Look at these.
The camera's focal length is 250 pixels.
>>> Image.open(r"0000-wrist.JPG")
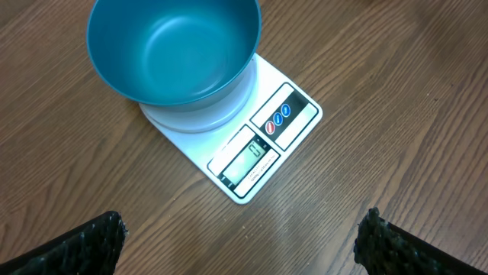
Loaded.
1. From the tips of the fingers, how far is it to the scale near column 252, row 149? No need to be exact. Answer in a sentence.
The scale near column 252, row 149 is located 7 inches from the end effector's fingertips.
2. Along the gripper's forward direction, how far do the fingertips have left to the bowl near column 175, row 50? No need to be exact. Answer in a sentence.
The fingertips would draw even with the bowl near column 175, row 50 after a forward move of 9 inches.
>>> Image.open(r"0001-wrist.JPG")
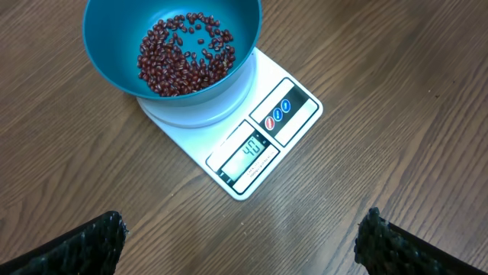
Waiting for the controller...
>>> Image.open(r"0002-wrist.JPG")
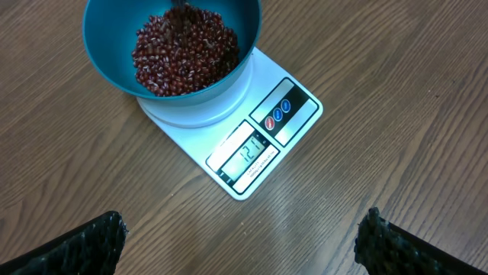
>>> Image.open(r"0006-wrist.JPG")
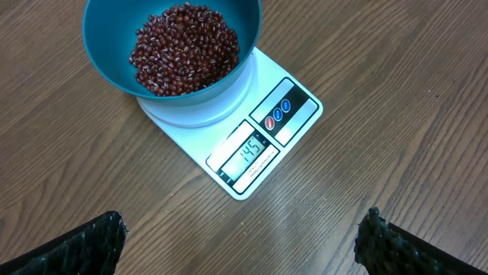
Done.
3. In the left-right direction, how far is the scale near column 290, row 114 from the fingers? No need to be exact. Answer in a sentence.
Lining my fingers up with the scale near column 290, row 114 takes a sideways move of 2 inches to the right.
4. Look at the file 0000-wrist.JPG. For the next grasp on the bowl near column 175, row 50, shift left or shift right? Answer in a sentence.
Relative to the gripper, the bowl near column 175, row 50 is on the left.
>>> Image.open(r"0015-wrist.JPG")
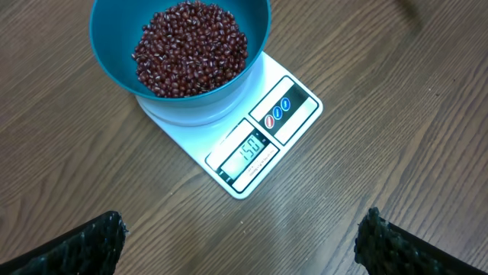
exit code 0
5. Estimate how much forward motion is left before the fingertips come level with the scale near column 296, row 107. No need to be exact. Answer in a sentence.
Depth-wise, along the approach, the scale near column 296, row 107 lies in front of the fingers by 8 inches.
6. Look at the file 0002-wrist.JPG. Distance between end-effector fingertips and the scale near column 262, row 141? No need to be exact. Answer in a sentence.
The scale near column 262, row 141 sits 8 inches from the gripper's fingertips.
